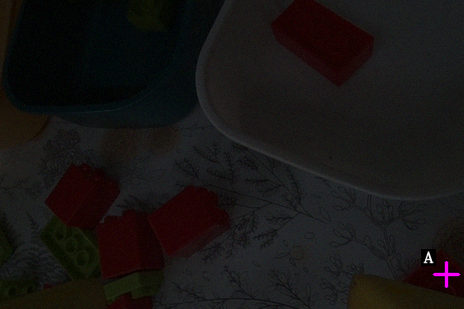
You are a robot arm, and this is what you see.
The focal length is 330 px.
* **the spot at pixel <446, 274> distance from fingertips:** 134 mm.
